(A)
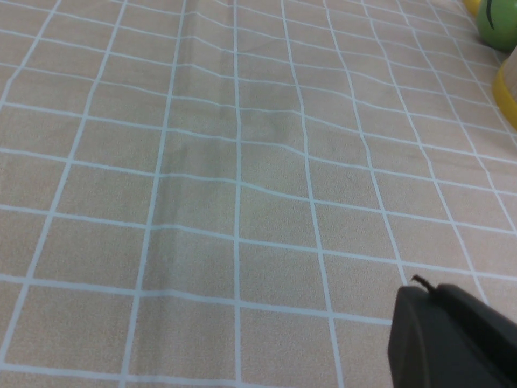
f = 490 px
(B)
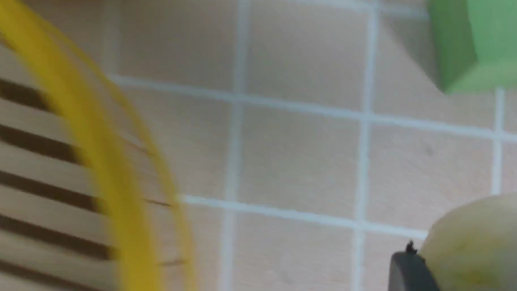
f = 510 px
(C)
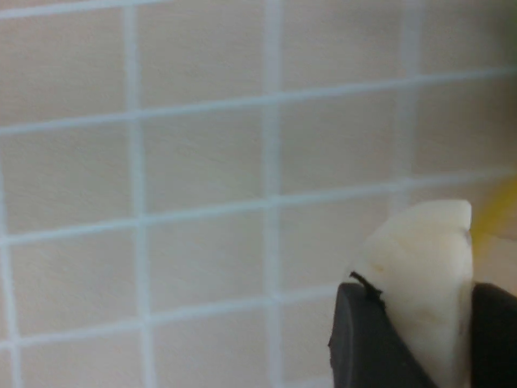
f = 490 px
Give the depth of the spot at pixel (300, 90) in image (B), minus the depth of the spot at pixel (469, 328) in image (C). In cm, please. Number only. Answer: 6.2
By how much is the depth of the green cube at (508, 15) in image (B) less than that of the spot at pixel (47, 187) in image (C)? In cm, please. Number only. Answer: 2.8
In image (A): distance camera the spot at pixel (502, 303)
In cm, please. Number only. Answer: 28.1
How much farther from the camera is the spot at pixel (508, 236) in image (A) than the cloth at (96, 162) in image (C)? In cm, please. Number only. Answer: 15.1
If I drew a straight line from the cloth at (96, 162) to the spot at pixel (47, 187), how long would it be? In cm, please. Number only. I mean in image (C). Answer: 1.9
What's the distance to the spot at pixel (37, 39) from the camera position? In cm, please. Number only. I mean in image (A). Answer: 33.7
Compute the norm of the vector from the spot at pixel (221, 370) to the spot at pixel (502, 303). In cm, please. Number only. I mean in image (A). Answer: 17.0
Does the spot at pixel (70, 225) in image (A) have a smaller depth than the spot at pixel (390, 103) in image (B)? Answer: no
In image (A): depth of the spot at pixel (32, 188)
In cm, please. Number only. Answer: 24.6
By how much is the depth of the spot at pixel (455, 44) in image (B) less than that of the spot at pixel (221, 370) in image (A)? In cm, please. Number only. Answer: 5.0
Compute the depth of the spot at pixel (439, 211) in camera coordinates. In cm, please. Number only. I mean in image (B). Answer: 17.0
